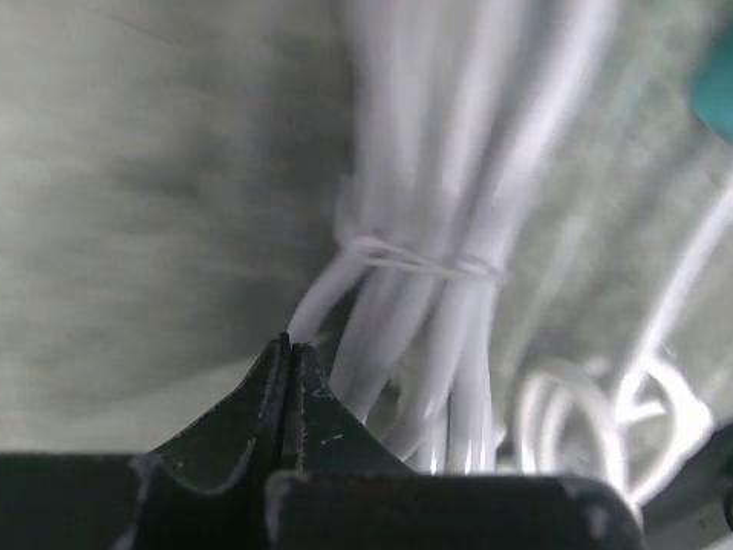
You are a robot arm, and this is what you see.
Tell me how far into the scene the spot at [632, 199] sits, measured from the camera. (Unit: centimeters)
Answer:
Around 18.9 cm.
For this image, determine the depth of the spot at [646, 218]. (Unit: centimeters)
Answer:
Roughly 19.6 cm.
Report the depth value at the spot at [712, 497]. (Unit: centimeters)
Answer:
It's about 34.5 cm away.
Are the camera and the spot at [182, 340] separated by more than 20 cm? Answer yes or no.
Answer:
no
